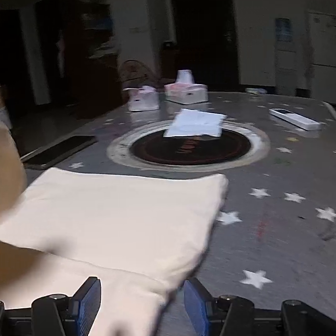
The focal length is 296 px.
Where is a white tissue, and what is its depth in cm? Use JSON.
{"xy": [198, 122], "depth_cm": 65.3}
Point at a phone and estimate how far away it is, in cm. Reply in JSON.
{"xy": [59, 150], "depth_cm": 58.7}
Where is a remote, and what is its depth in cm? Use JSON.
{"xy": [295, 119], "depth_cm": 60.6}
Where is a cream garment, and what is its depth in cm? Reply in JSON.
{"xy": [118, 215], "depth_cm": 34.5}
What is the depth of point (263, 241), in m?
0.281
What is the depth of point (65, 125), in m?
3.702
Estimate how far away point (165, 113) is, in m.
0.786
